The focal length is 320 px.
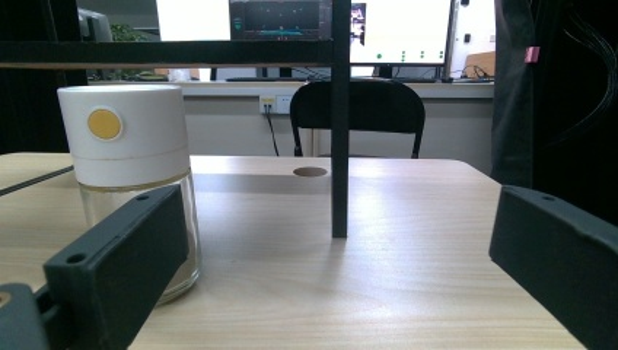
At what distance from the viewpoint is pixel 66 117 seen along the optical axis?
0.17m

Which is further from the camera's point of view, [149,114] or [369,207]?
[369,207]

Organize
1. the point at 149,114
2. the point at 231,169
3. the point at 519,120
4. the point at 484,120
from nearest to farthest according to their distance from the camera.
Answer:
the point at 149,114 < the point at 231,169 < the point at 519,120 < the point at 484,120

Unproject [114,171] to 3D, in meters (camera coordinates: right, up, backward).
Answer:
(-0.105, 0.002, -0.171)

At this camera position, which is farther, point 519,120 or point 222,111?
point 222,111

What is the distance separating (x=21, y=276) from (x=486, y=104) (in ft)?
5.33

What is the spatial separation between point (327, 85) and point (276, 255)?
815mm

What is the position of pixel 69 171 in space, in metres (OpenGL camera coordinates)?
(-0.369, 0.005, -0.486)

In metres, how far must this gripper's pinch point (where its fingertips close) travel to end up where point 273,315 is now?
0.11

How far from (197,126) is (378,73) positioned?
1.04m

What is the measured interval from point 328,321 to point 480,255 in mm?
144

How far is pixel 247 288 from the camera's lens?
21.3 cm

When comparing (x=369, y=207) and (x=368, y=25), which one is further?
(x=368, y=25)

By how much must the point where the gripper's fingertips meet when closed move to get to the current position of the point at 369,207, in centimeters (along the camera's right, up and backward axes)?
(5.8, -3.0, -23.5)

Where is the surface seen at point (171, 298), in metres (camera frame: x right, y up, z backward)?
(-0.086, -0.078, -0.198)

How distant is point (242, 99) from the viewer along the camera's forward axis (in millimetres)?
1542

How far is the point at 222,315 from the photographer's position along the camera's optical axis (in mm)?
188

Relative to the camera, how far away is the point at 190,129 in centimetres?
159.9

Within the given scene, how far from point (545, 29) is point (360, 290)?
1.33 m

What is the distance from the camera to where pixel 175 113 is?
7.11 inches

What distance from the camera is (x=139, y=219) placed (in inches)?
2.79

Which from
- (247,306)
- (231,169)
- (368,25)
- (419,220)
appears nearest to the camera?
(247,306)

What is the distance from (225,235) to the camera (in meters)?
0.29

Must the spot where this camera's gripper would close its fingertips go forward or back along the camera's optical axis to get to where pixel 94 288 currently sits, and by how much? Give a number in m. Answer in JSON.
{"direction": "back", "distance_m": 0.057}

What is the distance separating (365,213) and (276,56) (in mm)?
182

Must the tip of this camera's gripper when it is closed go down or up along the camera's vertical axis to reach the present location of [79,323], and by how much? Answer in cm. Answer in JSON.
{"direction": "down", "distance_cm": 2.0}

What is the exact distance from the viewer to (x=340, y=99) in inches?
9.11
